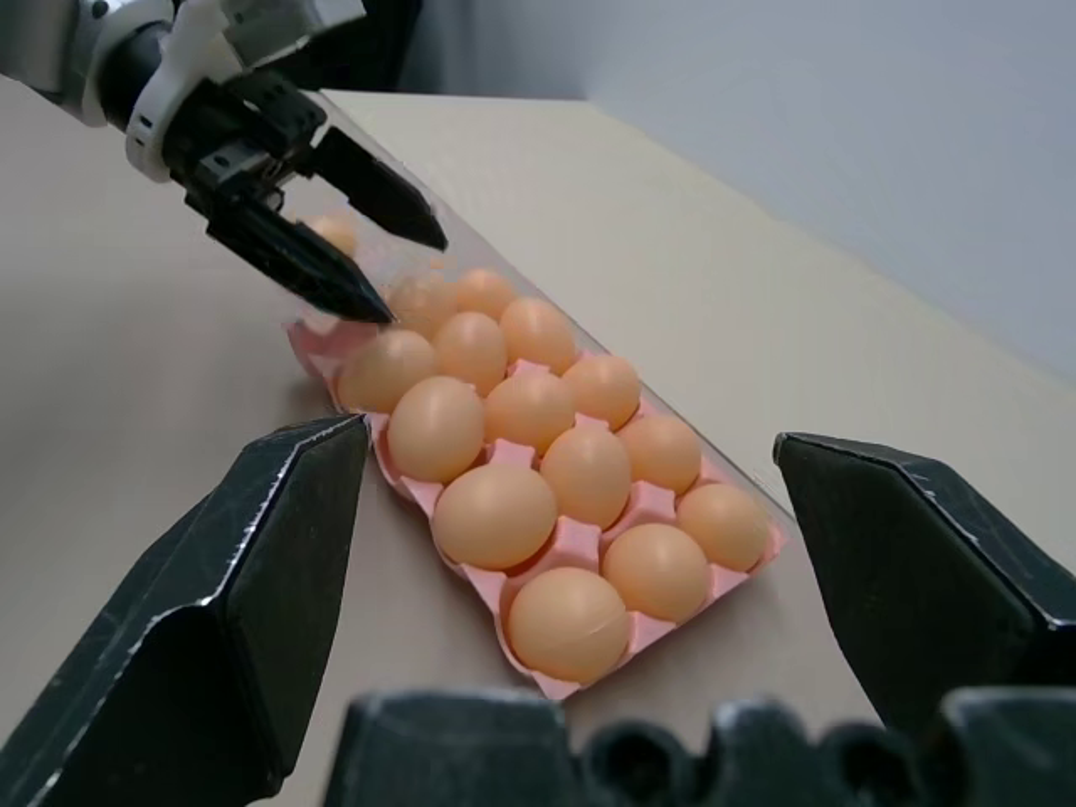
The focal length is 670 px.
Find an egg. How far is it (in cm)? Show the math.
Location: (569, 626)
Edges: (514, 602), (627, 647)
Size in the image = sqrt((627 - 514)^2 + (647 - 602)^2) = 122 px
Physical size: about 4.1 cm
Distance from the camera = focal length * physical size / size in the image = 670 * 4.1 / 122 = 22.5 cm
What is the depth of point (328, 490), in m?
0.08
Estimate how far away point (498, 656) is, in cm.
24.9
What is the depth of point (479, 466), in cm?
28.1
